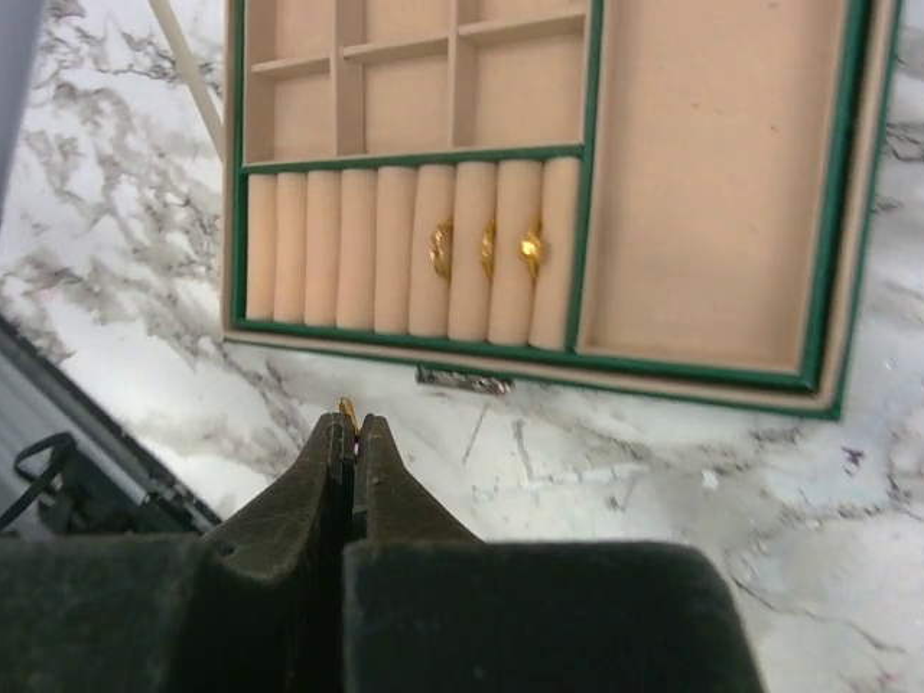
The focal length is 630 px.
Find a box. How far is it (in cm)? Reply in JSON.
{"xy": [550, 184], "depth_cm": 20.4}
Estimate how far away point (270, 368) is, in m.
0.34
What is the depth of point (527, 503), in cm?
27.7
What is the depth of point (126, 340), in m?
0.41
